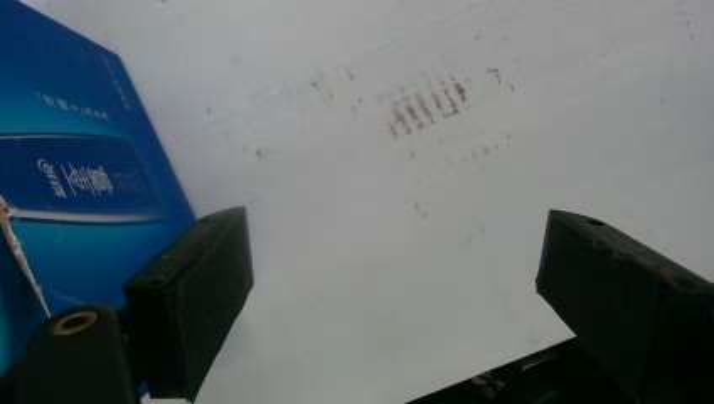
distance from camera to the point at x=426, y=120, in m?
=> 0.314 m
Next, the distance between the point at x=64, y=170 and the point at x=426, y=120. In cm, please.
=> 25.4 cm
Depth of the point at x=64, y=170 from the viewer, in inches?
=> 7.9 in
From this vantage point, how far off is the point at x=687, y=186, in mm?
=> 313 mm
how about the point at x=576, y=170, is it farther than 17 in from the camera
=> no
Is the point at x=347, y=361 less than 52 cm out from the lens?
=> yes
